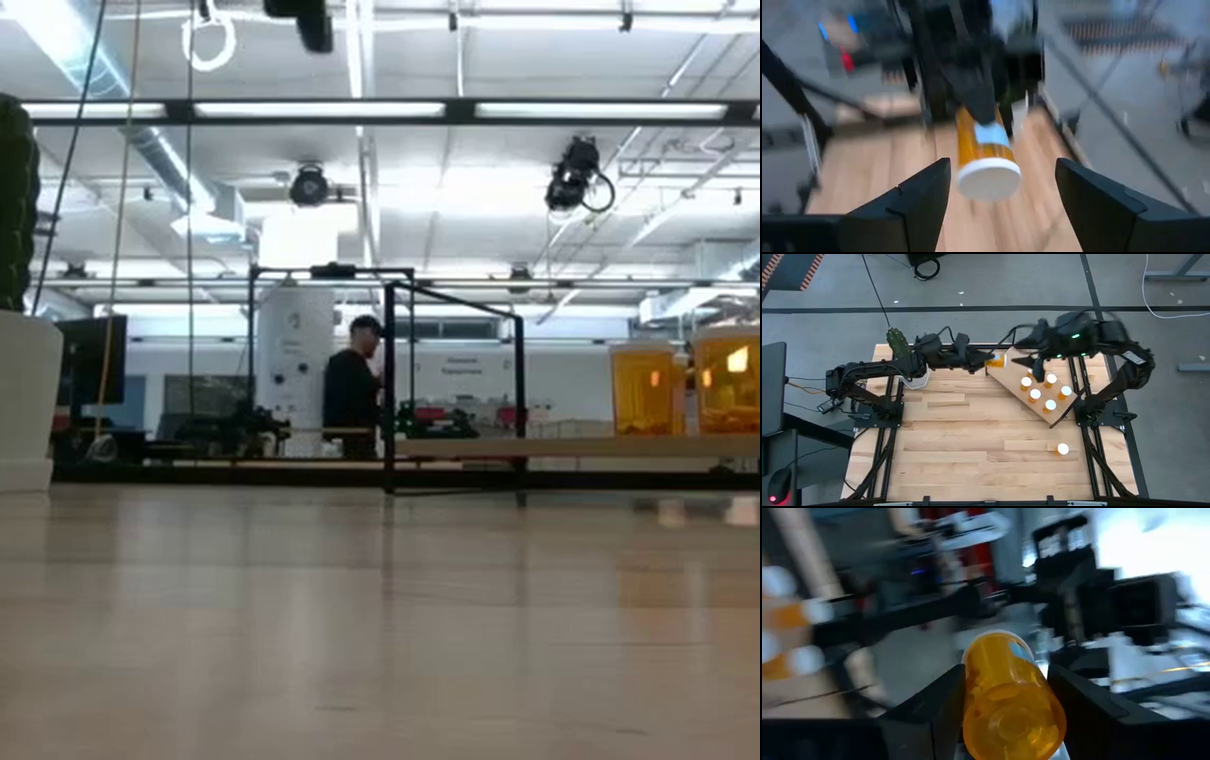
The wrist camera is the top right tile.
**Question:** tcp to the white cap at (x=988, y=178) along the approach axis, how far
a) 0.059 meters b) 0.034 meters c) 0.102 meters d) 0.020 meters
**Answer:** b

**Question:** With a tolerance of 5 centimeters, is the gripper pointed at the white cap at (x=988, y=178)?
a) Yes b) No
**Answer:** a

